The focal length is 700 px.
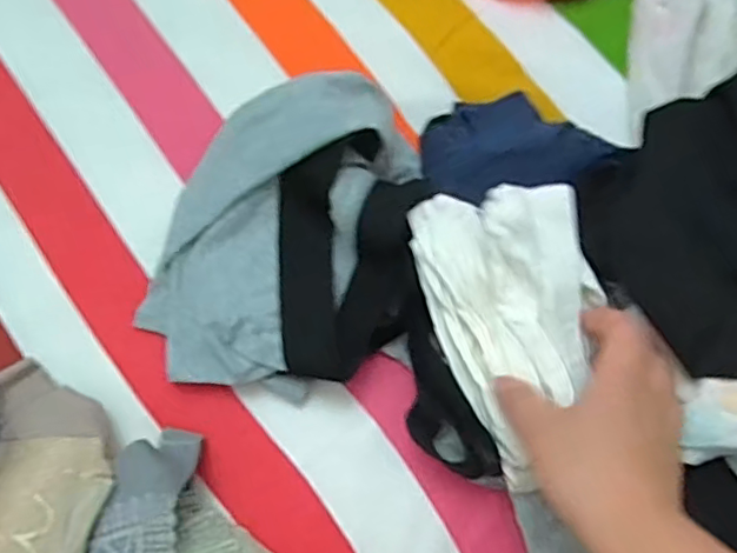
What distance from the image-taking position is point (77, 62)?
508mm

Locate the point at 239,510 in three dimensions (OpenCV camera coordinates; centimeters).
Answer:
(-7.8, 14.1, 42.5)

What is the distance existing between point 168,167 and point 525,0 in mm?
288

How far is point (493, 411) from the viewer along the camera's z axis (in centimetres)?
39.1

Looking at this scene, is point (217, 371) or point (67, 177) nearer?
point (217, 371)

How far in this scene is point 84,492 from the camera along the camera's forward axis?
0.370 metres

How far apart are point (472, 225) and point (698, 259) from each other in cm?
13.0

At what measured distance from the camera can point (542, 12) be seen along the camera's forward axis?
1.715ft

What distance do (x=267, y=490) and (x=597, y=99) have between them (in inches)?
13.73

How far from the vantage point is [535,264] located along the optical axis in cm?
38.9

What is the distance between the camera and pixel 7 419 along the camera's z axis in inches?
16.18

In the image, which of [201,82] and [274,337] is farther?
[201,82]

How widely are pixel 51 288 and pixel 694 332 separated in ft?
1.306

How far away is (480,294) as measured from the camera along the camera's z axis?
40.6cm

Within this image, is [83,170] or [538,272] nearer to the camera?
[538,272]

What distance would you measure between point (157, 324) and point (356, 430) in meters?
0.141

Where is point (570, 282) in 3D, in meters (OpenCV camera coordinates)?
(0.112, 0.004, 0.392)

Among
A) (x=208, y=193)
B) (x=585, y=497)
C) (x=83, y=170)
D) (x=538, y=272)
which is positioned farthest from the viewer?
(x=83, y=170)

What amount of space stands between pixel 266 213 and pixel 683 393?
25.9 centimetres

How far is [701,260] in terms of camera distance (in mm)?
403

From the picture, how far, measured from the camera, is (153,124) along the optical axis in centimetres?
49.6

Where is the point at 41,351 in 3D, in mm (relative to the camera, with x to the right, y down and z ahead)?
(-209, 48, 450)

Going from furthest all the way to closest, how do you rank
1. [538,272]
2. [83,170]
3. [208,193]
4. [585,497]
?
[83,170] > [208,193] > [538,272] > [585,497]
